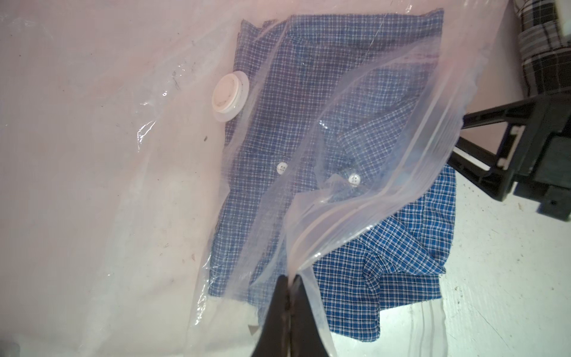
Which of these two is further from the camera: the surface at (515, 168), the surface at (466, 216)? The surface at (466, 216).
Now find how far the surface at (520, 51) is from the surface at (466, 216). Answer in cm. 19 centimetres.
At what distance from the camera does the surface at (520, 51) appear in cm? 23 centimetres.
What's the 3D distance the surface at (515, 168) to the surface at (115, 128) in cm? 39 centimetres.
If I'm looking through this camera, how far away is the surface at (128, 99) in cm? 25 centimetres.
how far apart the surface at (128, 99) and the surface at (121, 171)
Answer in cm. 8 centimetres.
What's the camera depth reading for the surface at (115, 128) in cm? 24 centimetres.
